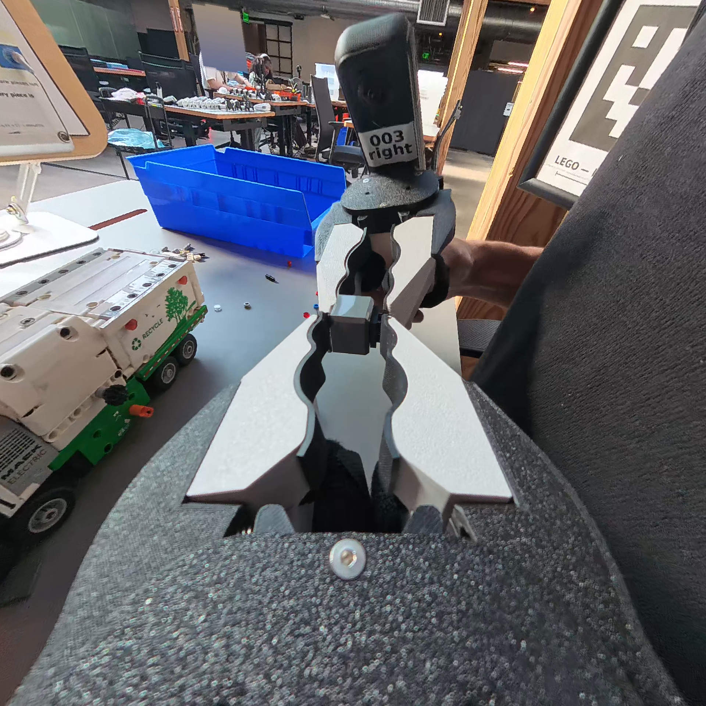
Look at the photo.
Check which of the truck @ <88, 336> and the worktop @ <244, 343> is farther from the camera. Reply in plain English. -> The farther one is the worktop.
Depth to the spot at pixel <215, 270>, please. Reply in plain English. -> Maybe 426 mm.
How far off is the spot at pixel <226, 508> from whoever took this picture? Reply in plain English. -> Roughly 61 mm.
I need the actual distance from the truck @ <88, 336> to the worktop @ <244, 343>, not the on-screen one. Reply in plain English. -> My estimate is 147 mm.
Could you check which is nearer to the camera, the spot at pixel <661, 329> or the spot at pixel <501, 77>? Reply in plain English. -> The spot at pixel <661, 329> is nearer.
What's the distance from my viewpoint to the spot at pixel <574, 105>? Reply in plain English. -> I'd say 484 mm.
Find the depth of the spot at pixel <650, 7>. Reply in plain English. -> I'd say 388 mm.
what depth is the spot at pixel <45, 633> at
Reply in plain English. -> It's about 145 mm away.
